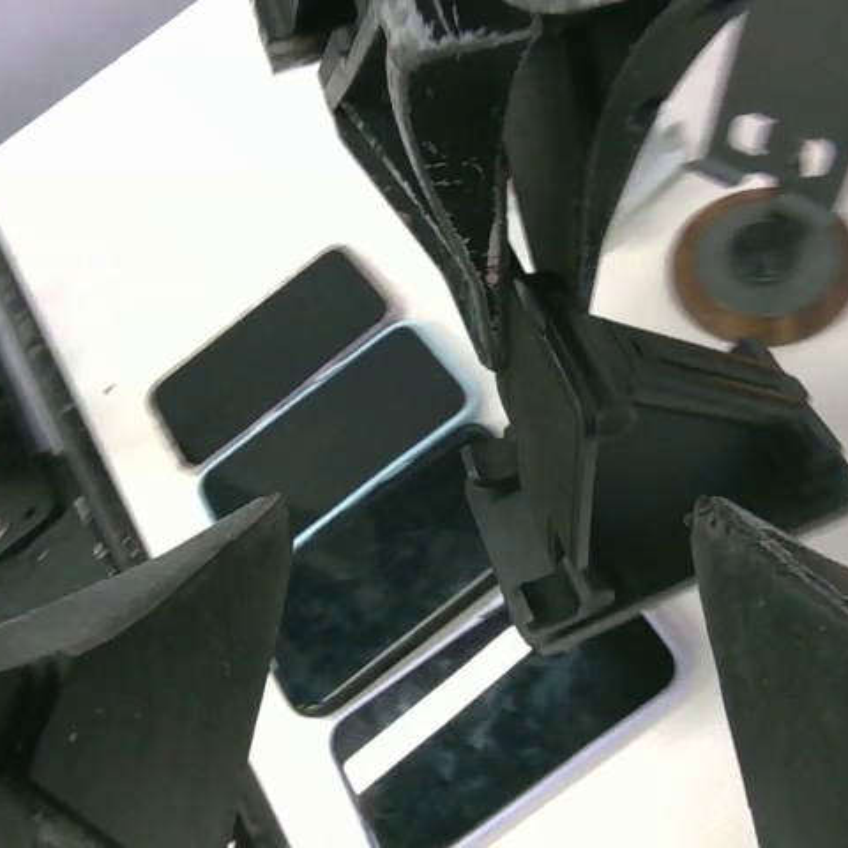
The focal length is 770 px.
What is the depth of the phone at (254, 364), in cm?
43.7
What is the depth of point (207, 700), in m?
0.106
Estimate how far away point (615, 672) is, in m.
0.317
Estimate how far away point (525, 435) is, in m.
0.208
